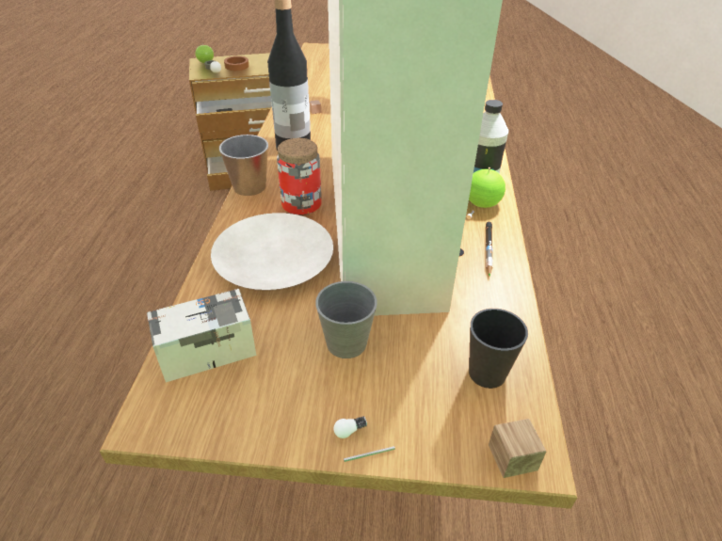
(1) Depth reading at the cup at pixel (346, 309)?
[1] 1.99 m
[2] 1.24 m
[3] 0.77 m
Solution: [3] 0.77 m
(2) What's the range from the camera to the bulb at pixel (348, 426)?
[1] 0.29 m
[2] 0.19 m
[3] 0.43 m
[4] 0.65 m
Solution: [4] 0.65 m
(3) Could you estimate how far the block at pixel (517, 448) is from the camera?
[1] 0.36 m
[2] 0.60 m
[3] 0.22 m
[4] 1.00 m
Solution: [2] 0.60 m
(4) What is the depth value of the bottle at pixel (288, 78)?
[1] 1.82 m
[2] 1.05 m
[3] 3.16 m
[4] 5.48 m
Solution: [2] 1.05 m
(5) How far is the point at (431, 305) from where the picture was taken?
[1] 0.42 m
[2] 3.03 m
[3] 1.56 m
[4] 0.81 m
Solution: [4] 0.81 m
